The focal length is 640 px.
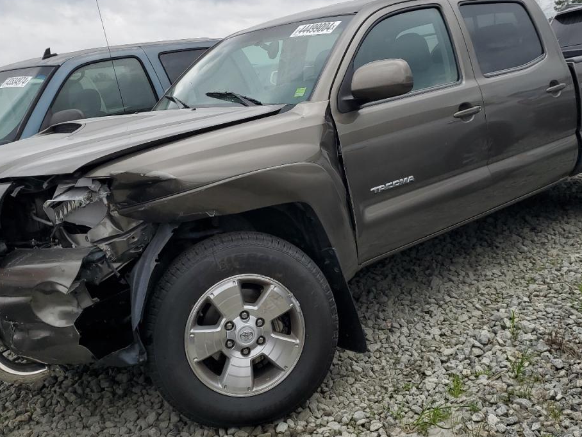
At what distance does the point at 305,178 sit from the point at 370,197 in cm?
47

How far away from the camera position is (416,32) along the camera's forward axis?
359 cm

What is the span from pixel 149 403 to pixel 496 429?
1.62 meters

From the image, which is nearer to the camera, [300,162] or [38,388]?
[300,162]

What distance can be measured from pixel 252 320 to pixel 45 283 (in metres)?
0.82

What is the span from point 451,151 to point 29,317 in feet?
7.43

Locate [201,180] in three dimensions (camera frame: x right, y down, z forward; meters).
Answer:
(-0.36, -0.15, 2.55)

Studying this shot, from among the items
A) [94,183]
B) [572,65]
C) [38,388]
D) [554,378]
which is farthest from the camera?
[572,65]

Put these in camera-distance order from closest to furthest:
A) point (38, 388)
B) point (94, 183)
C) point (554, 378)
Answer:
point (94, 183) < point (554, 378) < point (38, 388)

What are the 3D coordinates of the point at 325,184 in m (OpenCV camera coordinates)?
(0.16, -0.16, 2.89)

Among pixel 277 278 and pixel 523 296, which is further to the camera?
pixel 523 296

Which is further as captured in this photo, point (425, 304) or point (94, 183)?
point (425, 304)

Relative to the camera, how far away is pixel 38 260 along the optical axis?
2468mm

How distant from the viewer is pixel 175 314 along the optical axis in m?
2.52

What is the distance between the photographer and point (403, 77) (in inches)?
116

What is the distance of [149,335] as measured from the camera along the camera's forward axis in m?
2.54

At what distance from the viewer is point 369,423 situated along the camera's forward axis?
9.21ft

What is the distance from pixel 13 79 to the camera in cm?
501

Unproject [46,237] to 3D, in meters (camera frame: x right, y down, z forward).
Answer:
(-1.00, 0.08, 2.65)

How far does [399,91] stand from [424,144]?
0.46 m

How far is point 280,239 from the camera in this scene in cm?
283

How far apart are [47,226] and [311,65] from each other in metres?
1.50

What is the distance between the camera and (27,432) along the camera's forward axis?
3.12 m
